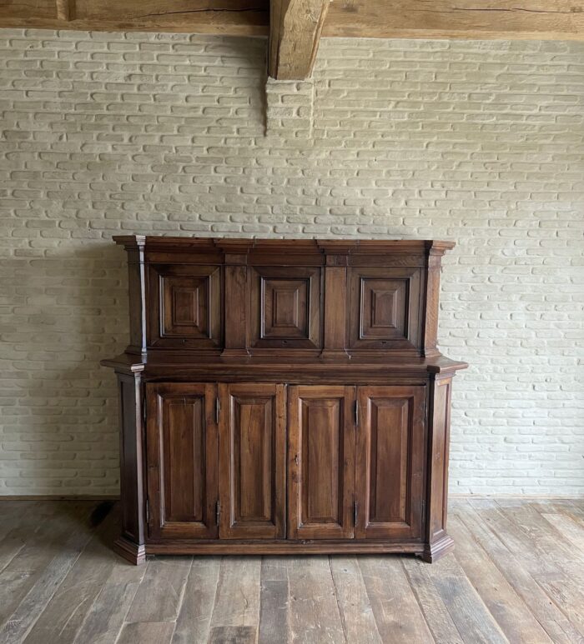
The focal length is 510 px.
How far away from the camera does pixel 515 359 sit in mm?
3693

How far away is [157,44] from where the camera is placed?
11.2 feet

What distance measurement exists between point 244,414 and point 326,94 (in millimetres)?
2216

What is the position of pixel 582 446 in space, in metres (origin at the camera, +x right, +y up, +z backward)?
(2.16, -0.93, -3.78)

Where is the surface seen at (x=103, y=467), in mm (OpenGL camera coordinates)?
(-1361, -1056, -3684)

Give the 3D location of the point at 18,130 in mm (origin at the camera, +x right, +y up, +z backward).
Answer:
(-1848, 1298, -3445)

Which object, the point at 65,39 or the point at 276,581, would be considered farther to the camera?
the point at 65,39

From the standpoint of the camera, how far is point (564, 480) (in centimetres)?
379

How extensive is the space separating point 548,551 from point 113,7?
4.34 metres

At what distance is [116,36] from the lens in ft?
11.2

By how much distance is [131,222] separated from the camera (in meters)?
3.52

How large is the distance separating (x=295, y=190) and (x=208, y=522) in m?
2.21

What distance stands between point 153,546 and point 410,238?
2594 millimetres

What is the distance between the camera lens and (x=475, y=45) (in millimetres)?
3488

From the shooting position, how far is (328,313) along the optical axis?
303cm

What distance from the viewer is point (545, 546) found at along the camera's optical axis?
10.3 feet

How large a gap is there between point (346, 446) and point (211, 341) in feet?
3.30

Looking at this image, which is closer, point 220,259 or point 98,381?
point 220,259

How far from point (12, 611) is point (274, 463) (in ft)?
4.84

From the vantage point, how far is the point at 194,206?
3.52 metres

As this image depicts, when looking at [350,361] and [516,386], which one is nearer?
[350,361]
